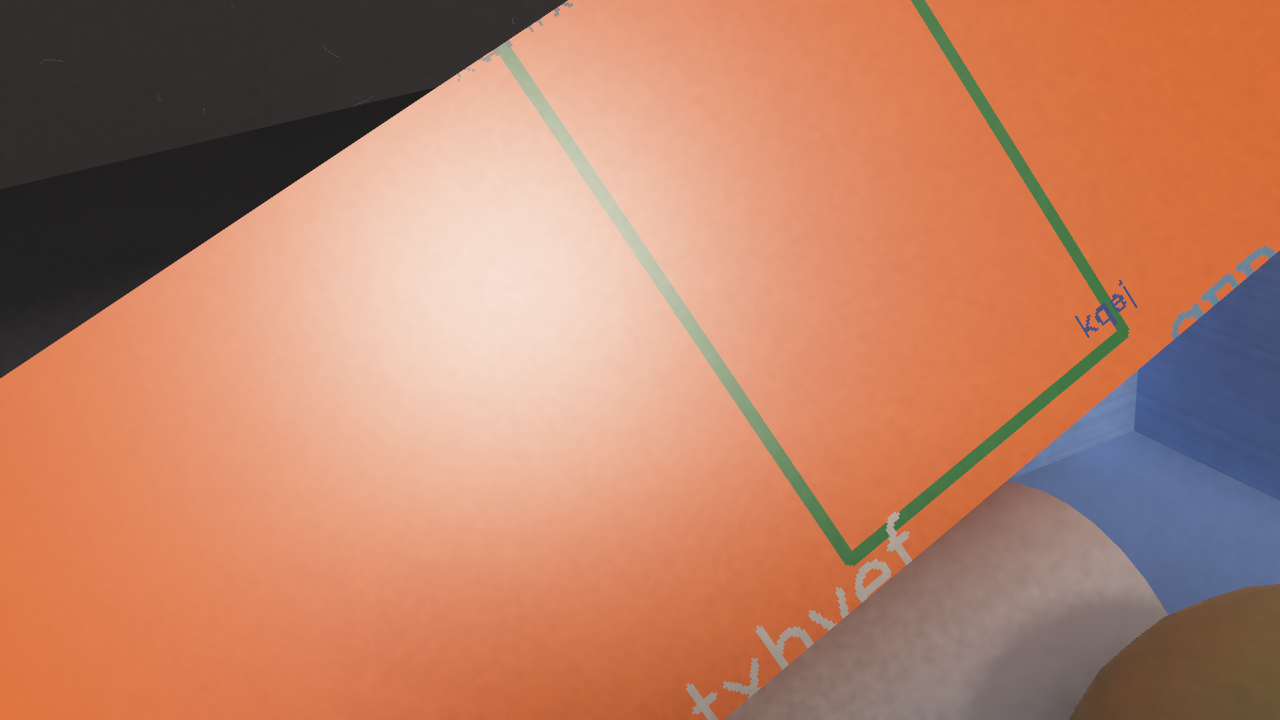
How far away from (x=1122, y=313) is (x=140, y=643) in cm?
12.9

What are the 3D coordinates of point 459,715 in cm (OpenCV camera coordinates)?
(-2.1, 4.1, 17.6)

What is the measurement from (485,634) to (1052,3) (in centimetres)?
10.9

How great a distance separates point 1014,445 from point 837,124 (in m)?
0.05

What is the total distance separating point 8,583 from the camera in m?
0.16

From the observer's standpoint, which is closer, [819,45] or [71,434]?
[71,434]

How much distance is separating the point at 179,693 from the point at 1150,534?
0.818ft

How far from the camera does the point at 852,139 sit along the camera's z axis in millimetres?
192

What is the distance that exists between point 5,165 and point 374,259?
0.57m

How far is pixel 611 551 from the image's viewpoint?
7.17 inches

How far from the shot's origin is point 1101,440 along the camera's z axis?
0.39 m

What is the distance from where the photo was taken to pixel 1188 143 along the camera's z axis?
0.21 meters

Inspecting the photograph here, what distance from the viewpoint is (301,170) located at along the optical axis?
67.6 centimetres

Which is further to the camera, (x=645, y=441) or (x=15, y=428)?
(x=645, y=441)

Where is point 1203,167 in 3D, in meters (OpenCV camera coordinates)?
(0.076, -0.026, 0.208)

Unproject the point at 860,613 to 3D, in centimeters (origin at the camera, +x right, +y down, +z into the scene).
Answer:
(3.2, 3.7, 22.5)

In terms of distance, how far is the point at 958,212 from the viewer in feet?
0.65

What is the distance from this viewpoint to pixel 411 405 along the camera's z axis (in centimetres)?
17.5

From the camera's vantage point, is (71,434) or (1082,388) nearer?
(71,434)

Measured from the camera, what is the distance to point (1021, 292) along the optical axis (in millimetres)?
199

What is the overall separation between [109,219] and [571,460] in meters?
0.50
